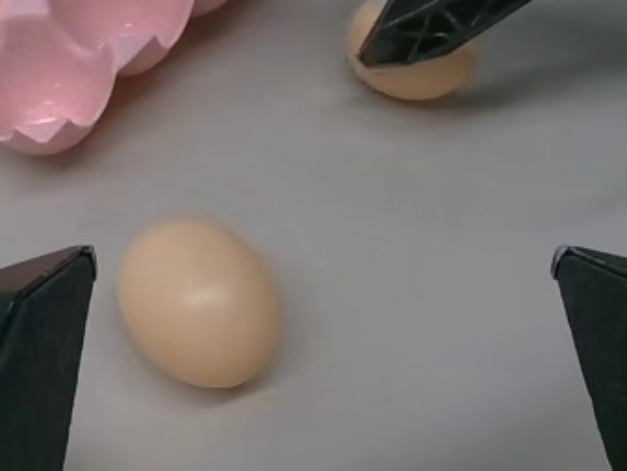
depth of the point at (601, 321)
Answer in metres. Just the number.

0.095

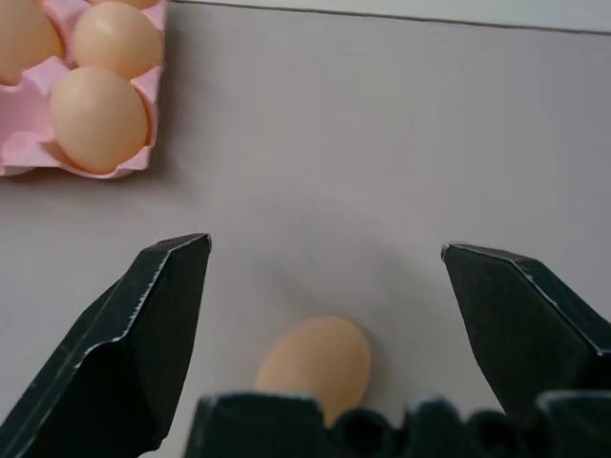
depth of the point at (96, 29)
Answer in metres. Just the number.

0.180

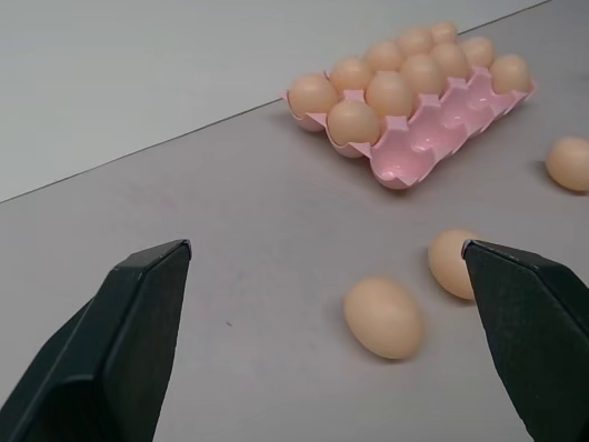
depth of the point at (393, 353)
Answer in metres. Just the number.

0.231

